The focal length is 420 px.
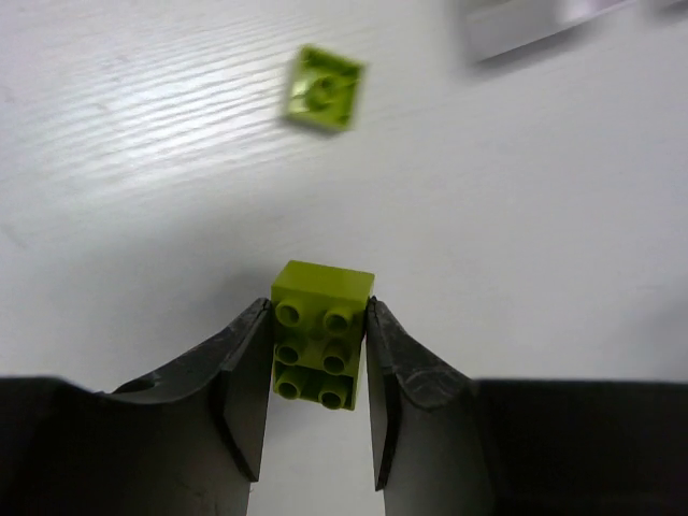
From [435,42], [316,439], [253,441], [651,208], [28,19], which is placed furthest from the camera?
[651,208]

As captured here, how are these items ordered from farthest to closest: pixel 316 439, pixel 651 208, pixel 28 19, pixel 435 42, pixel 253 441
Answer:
pixel 651 208, pixel 316 439, pixel 435 42, pixel 28 19, pixel 253 441

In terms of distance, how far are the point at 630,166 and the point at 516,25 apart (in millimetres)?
135

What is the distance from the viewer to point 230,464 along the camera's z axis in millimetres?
86

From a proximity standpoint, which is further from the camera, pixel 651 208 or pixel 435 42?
pixel 651 208

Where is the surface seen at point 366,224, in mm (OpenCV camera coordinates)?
(17, -21, 239)

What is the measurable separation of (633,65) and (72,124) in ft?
1.104

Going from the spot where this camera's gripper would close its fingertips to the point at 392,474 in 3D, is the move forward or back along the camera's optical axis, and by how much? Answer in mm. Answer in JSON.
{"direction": "back", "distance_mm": 70}

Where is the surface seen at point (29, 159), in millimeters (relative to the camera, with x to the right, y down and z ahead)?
(-134, -45, 183)

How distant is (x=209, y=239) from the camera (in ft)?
0.701

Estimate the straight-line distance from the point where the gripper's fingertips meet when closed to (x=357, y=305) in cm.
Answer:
2.0

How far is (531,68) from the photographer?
0.834ft

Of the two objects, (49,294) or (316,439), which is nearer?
(49,294)

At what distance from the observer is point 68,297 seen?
198mm

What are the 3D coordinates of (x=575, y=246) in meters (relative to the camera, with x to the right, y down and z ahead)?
(0.167, -0.011, 0.292)

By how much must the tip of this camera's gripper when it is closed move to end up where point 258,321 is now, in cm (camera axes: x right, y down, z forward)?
(-1.6, 0.0, -3.2)

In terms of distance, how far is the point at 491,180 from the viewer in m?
0.260

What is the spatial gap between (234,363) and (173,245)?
137 mm

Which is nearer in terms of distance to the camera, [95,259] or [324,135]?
[95,259]

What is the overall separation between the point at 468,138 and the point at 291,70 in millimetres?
110

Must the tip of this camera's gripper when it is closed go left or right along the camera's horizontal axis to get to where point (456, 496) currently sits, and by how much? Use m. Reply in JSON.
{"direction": "right", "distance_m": 0.020}

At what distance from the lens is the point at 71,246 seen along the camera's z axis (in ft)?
0.637

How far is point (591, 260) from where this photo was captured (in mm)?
299

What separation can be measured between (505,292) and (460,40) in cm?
15.8

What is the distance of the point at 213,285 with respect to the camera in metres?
0.218

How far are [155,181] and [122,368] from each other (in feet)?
0.313

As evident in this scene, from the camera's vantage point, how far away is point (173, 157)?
0.201 metres
